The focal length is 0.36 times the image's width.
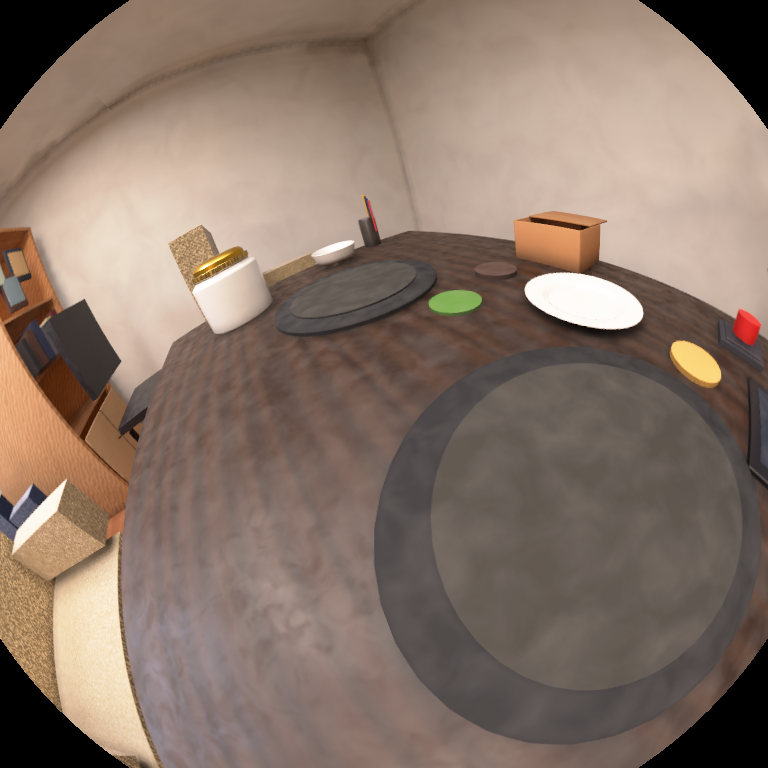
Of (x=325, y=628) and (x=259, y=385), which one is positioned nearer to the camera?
(x=325, y=628)

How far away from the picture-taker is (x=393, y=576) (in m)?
0.161

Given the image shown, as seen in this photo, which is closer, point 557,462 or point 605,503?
point 605,503

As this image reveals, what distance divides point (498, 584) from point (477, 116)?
90.08 inches

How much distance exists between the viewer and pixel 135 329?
60.98 inches

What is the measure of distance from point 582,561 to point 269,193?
8.020 ft

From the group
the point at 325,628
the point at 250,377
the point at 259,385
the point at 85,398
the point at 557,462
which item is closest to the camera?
the point at 325,628

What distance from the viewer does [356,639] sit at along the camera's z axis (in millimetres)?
137

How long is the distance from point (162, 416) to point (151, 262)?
1.892 m

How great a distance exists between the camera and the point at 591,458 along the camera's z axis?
0.587 feet

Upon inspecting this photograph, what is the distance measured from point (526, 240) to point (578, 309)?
0.938 ft

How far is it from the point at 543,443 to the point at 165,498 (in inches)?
17.70

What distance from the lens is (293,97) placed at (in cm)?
128.0

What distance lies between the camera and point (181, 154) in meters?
1.131

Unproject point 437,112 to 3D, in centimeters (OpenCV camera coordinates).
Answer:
(41.2, -209.2, 137.9)

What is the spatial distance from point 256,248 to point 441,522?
7.489 ft

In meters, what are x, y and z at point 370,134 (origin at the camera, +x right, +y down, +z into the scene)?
(-0.120, -2.213, 1.759)

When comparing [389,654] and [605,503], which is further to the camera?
[605,503]

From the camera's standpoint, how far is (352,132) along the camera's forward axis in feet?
5.524

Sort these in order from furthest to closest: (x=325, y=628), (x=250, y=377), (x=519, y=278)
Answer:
(x=519, y=278) > (x=250, y=377) > (x=325, y=628)

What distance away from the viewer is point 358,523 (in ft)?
0.700

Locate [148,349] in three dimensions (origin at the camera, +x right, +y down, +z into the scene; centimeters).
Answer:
(-191.9, -28.1, 167.9)

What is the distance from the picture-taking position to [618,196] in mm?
850
